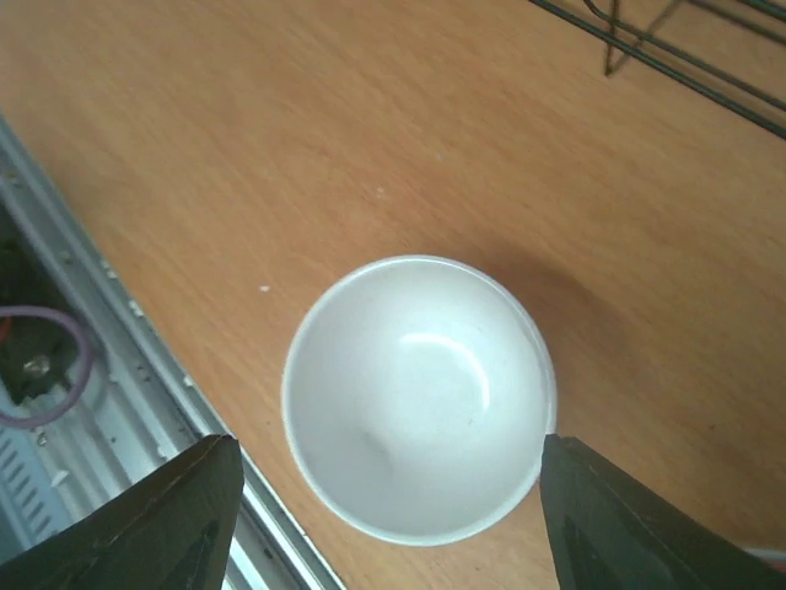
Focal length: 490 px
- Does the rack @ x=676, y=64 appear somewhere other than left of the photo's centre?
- Yes
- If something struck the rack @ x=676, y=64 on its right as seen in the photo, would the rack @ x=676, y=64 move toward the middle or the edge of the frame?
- The middle
